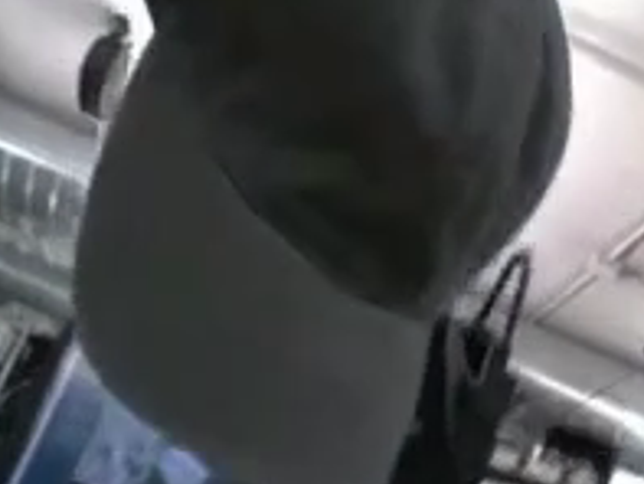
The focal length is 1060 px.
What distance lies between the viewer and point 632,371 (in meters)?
5.07

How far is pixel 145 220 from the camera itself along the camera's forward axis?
0.35 meters

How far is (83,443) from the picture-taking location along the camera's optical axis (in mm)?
1303

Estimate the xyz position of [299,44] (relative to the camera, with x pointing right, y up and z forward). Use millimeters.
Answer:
(-6, 60, 341)

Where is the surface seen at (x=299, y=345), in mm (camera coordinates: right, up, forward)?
(-7, -34, 347)

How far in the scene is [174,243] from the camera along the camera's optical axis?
344 mm

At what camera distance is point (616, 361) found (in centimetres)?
508.6

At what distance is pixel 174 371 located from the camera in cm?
34.3

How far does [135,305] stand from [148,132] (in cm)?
5.7

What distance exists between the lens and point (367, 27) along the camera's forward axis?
338 millimetres

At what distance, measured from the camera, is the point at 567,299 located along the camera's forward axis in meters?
4.81

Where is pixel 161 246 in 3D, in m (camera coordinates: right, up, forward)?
(-0.050, -0.003, 0.344)

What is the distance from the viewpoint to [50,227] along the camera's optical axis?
5388 millimetres

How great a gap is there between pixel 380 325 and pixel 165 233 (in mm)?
77
